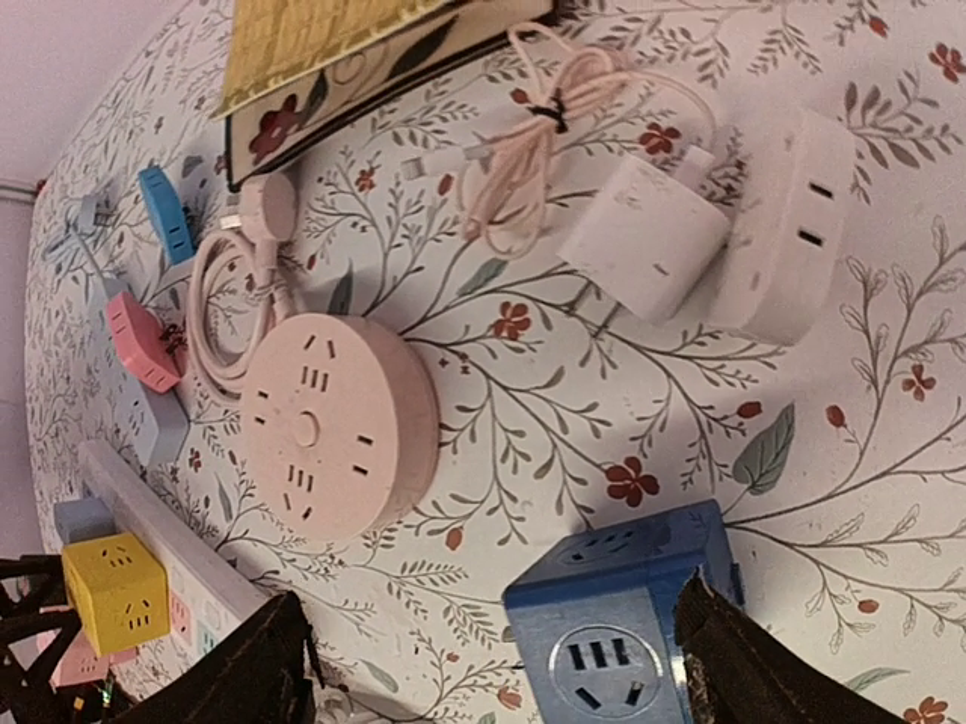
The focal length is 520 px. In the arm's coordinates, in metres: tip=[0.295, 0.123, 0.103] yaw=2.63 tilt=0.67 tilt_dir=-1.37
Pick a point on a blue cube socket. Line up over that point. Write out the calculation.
Blue cube socket: pixel (619, 579)
Going straight down, the gripper lands at: (614, 510)
Error right in the picture ≈ 0.016 m
Error up in the picture ≈ -0.004 m
Picture right, in the arm's axes = (cos(yaw), sin(yaw)) = (cos(2.63), sin(2.63)) = (-0.872, 0.490)
Picture up, in the arm's axes = (-sin(yaw), cos(yaw)) = (-0.490, -0.872)
Move = error right × picture right + error up × picture up = 0.016 × (-0.872, 0.490) + (-0.004) × (-0.490, -0.872) = (-0.012, 0.011) m
New position = tip + move = (0.295, 0.123) + (-0.012, 0.011) = (0.283, 0.134) m
Distance to move = √((-0.012)² + 0.011²) = 0.016 m
Already lined up (within 0.02 m)? 0.016 < 0.02, so yes
